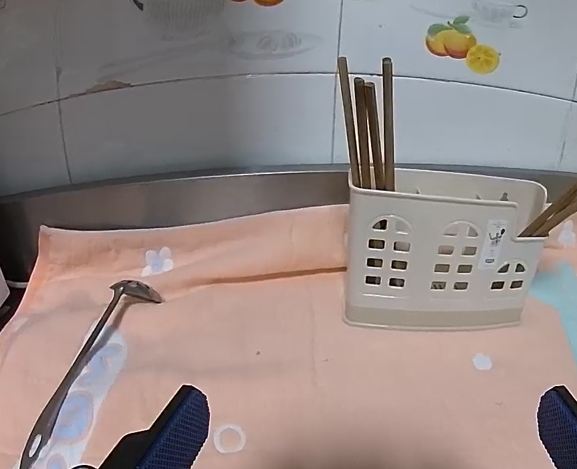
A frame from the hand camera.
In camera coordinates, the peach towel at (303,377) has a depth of 33.6 centimeters.
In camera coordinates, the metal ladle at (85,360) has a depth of 33.8 centimeters.
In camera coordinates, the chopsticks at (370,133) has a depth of 29.8 centimeters.
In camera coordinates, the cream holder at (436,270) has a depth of 35.4 centimeters.
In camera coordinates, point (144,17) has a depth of 38.9 centimeters.
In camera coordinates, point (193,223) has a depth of 47.5 centimeters.
